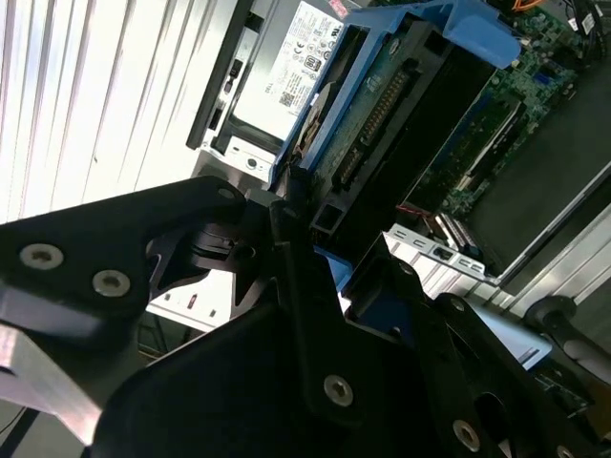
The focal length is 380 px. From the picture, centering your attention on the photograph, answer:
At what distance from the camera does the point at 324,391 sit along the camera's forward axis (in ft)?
0.21

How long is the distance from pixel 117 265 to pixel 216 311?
23.78 inches

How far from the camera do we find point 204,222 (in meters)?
0.10

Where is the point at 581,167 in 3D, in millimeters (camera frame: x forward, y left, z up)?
(354, -263, 57)

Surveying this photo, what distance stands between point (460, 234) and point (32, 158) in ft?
1.89

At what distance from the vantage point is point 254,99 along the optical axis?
12.29 inches

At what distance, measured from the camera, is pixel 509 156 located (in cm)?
47.8

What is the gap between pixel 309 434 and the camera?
2.36 inches

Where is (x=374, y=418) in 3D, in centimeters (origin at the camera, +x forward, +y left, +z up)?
(6.7, -1.3, -3.4)

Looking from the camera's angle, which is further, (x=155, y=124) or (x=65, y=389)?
(x=155, y=124)

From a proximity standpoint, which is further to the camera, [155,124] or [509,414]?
[155,124]

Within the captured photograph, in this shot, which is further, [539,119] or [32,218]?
[539,119]

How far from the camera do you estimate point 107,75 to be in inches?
17.95

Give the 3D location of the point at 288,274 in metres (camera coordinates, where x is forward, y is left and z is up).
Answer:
(0.087, 0.003, -0.011)

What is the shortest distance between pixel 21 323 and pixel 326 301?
0.184 feet

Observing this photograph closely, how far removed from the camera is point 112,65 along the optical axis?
450mm

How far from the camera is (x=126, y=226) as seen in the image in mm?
81

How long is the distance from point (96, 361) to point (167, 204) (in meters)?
0.04

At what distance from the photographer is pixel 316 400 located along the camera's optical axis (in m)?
0.06

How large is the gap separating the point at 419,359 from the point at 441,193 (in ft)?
1.28

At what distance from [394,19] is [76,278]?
4.48 inches

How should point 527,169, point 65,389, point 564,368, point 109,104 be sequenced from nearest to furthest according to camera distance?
point 65,389 < point 527,169 < point 109,104 < point 564,368

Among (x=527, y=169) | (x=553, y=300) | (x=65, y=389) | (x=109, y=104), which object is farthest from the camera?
(x=553, y=300)
